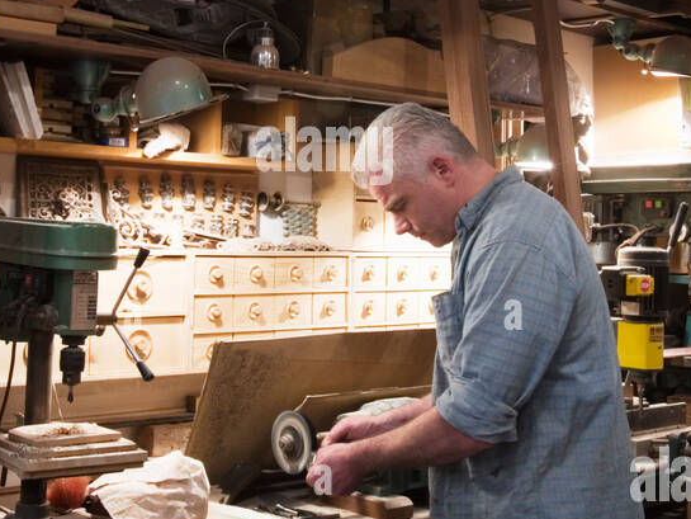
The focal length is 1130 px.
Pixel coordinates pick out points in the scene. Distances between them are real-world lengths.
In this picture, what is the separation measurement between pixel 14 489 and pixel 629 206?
2721 millimetres

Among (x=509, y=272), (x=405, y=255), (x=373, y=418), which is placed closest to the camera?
(x=509, y=272)

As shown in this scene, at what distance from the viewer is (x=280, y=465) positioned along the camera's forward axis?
2630 millimetres

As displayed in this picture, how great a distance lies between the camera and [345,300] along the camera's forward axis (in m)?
3.71

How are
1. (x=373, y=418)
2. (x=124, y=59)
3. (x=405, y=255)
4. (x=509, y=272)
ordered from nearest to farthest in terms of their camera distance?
1. (x=509, y=272)
2. (x=373, y=418)
3. (x=124, y=59)
4. (x=405, y=255)

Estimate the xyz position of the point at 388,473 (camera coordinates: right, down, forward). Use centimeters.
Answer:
(10, 50, 268)

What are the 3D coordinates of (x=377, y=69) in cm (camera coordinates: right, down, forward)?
(10, -60, 352)

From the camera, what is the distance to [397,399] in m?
2.73

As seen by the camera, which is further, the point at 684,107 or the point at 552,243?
the point at 684,107

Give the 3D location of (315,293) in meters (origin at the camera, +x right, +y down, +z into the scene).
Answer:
(-0.10, 0.11, 3.57)

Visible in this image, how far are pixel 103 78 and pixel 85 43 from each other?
0.20 meters

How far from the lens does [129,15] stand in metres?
2.98

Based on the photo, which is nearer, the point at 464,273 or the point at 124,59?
the point at 464,273

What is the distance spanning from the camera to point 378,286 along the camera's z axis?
3842 mm

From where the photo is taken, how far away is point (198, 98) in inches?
114

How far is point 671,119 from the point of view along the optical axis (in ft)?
14.9

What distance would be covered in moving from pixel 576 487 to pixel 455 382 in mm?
306

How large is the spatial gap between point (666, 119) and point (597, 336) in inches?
103

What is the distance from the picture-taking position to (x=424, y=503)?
2810 millimetres

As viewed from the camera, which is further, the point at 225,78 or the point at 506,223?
the point at 225,78

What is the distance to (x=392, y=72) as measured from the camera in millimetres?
3559

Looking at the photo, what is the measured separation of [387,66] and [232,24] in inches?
21.9

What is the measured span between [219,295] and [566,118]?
3.64 feet
